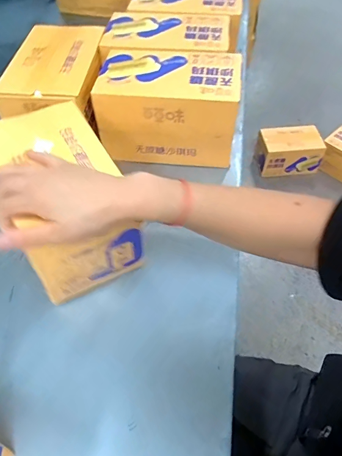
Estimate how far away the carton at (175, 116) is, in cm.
59.1
